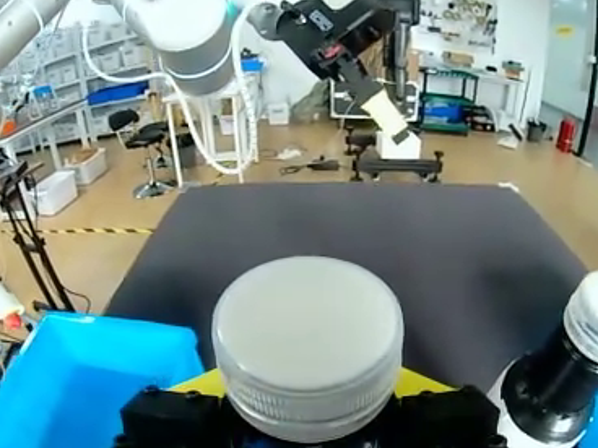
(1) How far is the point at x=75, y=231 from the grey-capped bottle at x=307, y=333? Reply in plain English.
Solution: The grey-capped bottle at x=307, y=333 lies at a distance from the point at x=75, y=231 of about 247 centimetres.
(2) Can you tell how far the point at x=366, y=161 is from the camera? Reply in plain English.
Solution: The estimated depth of the point at x=366, y=161 from the camera is 240 centimetres.
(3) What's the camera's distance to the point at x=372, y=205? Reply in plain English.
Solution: In camera coordinates, the point at x=372, y=205 has a depth of 57 centimetres.
